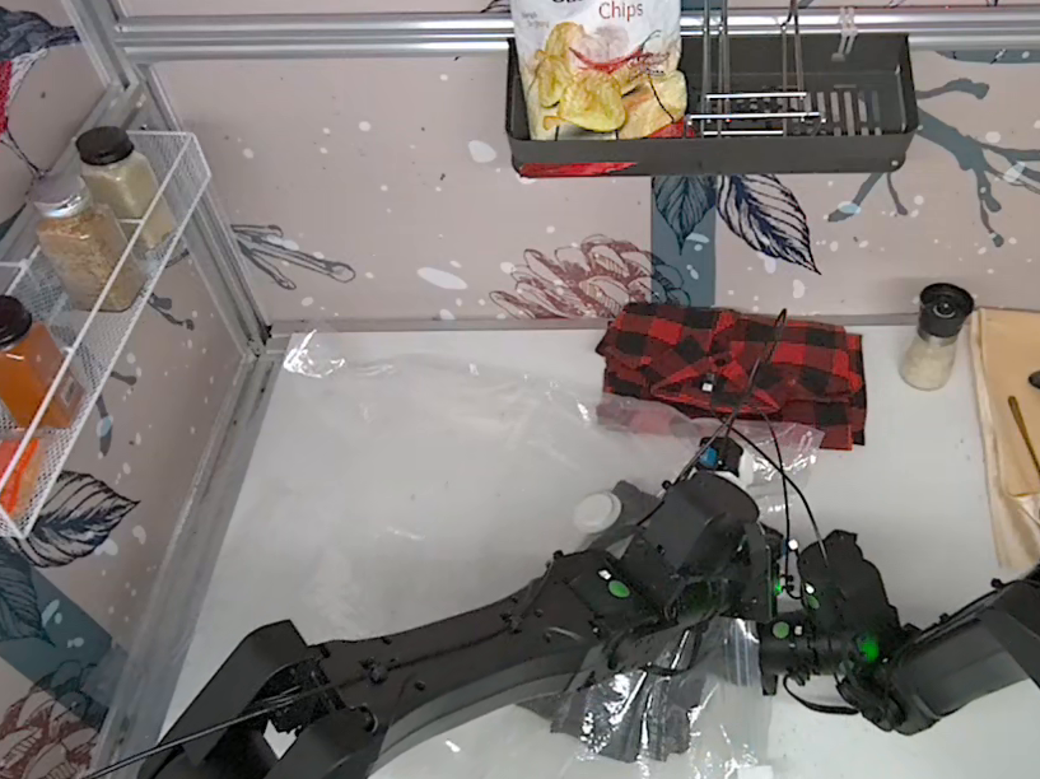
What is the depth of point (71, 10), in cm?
91.4
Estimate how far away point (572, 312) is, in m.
1.270
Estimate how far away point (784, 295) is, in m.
1.265
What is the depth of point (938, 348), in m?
1.121
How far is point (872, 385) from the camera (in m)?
1.201
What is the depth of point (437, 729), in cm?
51.4
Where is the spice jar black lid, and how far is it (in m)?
(116, 175), 0.814 m
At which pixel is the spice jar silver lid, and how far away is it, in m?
(91, 251), 0.769 m
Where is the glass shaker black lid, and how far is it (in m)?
(933, 355), 1.137 m
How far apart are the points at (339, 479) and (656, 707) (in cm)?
48.4
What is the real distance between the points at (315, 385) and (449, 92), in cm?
40.0
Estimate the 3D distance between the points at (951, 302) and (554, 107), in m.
0.526
